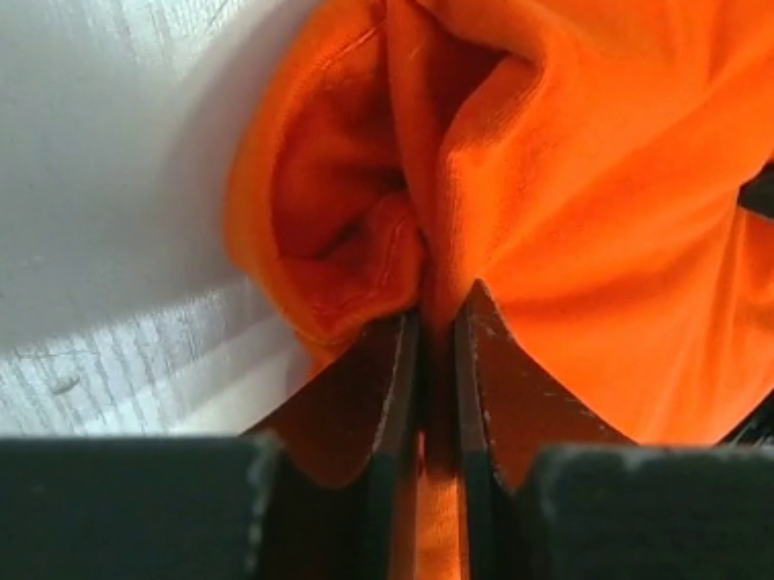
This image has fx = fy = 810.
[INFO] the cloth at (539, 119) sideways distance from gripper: Right by 19 mm
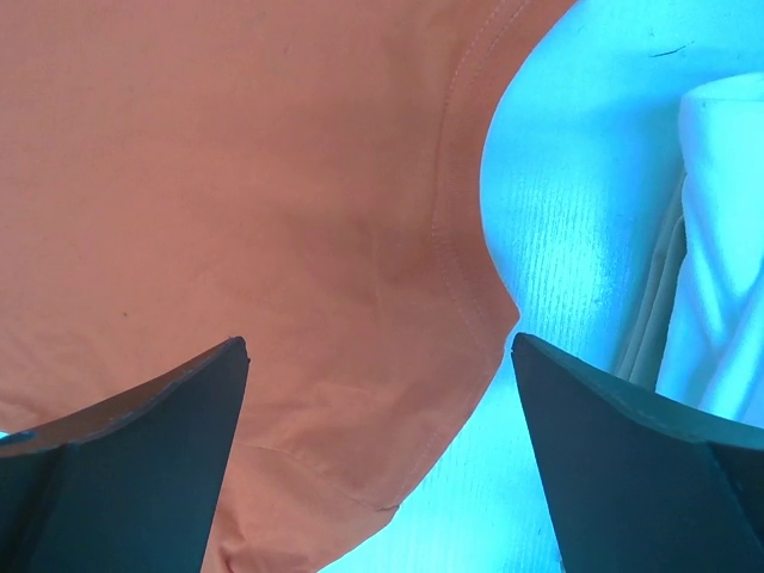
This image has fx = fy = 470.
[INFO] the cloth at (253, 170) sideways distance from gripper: Left by 71 mm
